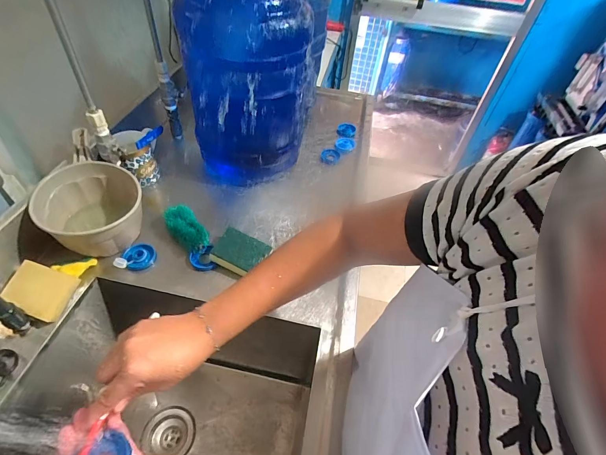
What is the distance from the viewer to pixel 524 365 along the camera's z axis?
0.632 feet

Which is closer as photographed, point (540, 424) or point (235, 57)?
point (540, 424)

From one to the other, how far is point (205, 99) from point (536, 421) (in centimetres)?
63.5

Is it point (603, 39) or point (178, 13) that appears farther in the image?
point (603, 39)

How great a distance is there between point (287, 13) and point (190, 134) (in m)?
0.438

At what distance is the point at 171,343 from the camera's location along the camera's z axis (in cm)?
33.4

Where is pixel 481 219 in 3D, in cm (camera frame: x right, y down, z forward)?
(13.8, -0.6, 24.3)

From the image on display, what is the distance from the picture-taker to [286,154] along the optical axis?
74.0 cm

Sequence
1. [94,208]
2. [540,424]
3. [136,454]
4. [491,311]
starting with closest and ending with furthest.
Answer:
[540,424] < [491,311] < [136,454] < [94,208]

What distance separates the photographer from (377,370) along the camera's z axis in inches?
12.78

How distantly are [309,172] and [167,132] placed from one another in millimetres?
395

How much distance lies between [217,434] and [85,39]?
966 mm

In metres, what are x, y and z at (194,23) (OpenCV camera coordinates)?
(-0.180, -0.337, 0.520)

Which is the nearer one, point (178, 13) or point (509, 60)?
point (178, 13)

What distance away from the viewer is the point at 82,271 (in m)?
0.558

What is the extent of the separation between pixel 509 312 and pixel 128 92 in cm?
102.4

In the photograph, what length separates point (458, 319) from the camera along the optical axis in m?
0.235

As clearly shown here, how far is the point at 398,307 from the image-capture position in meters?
0.331

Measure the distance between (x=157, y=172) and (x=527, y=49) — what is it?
1.880m

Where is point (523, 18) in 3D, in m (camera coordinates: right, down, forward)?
(1.168, -1.110, 1.668)

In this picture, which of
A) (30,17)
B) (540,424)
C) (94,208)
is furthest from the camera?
(30,17)

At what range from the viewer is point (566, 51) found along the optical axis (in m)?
1.570

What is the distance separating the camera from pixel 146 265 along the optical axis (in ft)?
1.991
